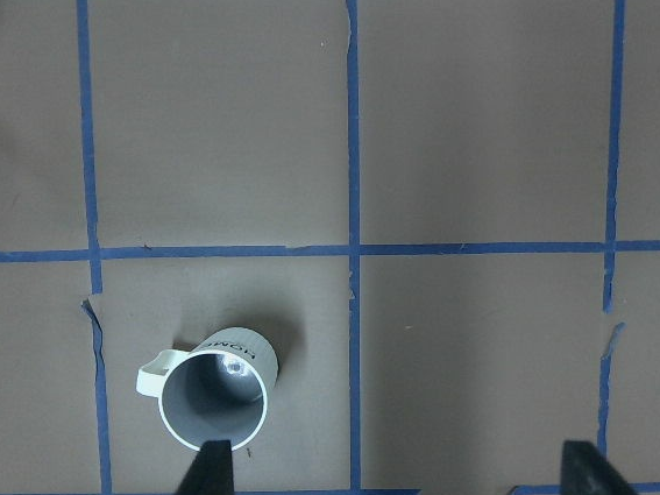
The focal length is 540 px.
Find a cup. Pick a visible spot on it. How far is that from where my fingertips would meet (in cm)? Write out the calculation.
Where the fingertips would meet: pixel (393, 454), depth ≈ 16.0 cm
Cup: pixel (210, 389), depth ≈ 50.8 cm
Forward = object depth - fingertip depth = 50.8 - 16.0 = 34.8 cm
Right of the fingertips ≈ -14.5 cm
Down from the fingertips ≈ 6.4 cm
Total distance = √(forward² + right² + down²) = √(34.8² + (-14.5)² + 6.4²) = 38.2 cm
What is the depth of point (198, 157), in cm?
49.2
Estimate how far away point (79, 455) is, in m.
0.517
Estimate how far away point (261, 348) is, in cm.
46.8
